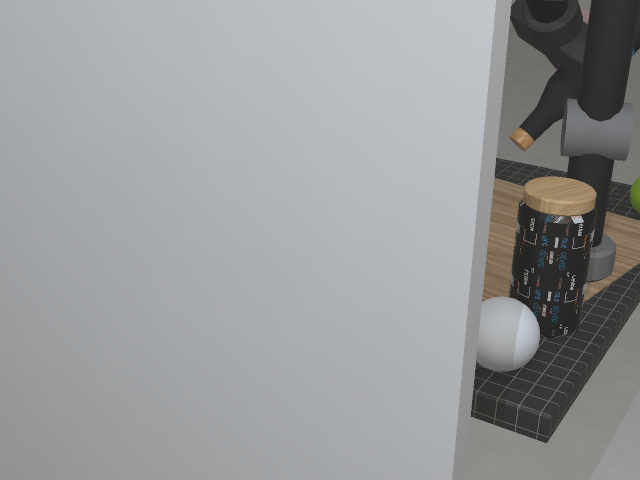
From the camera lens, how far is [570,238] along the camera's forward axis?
0.818 metres

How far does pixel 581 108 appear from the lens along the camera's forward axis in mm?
918

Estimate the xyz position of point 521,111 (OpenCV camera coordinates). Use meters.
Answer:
(0.813, -0.519, 3.663)

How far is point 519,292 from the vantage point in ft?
2.823

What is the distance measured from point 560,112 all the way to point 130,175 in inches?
30.55

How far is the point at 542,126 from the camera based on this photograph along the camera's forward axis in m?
1.214

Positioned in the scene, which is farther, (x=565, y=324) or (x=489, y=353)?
(x=565, y=324)

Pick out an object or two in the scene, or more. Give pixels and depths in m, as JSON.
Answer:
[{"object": "ball", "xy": [506, 334], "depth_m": 0.779}]

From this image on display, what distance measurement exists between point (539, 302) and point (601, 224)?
0.168 meters

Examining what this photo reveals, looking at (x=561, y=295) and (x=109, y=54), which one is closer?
(x=109, y=54)

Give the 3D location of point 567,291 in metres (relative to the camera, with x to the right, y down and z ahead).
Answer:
(0.229, 0.048, 0.841)

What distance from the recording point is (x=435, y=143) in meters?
0.456

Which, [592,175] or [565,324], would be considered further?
[592,175]

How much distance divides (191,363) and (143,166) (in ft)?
0.457

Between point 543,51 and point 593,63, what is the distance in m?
0.264

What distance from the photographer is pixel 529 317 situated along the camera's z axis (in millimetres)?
791

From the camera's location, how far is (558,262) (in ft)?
2.715

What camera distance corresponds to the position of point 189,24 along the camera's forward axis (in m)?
0.515
